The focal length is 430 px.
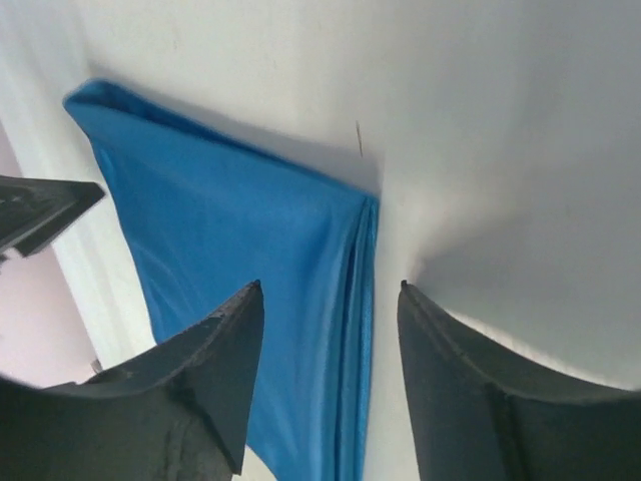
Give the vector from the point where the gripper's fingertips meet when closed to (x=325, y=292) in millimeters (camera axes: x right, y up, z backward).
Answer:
(-1, -3, -15)

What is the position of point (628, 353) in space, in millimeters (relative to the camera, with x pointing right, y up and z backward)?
(76, -28, -103)

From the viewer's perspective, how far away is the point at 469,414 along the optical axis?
0.224ft

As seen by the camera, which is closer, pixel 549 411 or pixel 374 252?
pixel 549 411

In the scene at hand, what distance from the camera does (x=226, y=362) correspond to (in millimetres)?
93

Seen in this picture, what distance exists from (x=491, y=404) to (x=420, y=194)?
0.08 m

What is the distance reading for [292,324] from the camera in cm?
19.4

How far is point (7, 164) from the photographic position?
2.134 ft

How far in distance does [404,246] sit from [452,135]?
4.2 centimetres

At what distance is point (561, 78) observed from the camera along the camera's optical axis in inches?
3.64

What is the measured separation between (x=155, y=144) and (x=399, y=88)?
0.15m

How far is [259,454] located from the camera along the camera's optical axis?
0.30m

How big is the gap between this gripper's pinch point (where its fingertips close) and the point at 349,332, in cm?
2.6

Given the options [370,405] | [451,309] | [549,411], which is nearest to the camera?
[549,411]

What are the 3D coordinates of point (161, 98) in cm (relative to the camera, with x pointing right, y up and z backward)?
(-8.4, 7.5, -23.0)

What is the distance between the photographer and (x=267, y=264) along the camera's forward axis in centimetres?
19.2

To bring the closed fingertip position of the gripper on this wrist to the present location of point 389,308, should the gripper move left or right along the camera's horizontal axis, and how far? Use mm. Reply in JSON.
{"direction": "right", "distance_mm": 23}

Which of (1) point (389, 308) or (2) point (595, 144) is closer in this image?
(2) point (595, 144)

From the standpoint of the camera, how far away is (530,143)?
10.2cm

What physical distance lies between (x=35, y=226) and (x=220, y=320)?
0.777 ft

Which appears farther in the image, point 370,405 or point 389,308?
point 370,405

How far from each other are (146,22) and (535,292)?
210 millimetres

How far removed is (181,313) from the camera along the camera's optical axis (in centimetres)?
30.0

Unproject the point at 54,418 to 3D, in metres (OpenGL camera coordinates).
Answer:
(-0.025, -0.017, -0.041)

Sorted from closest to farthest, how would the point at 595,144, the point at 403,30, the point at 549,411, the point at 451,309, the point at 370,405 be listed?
the point at 549,411 < the point at 595,144 < the point at 403,30 < the point at 451,309 < the point at 370,405

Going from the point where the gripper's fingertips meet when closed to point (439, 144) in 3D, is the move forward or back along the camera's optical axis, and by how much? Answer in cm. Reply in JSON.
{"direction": "back", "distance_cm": 2.9}

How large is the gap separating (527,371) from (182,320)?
26.5 centimetres
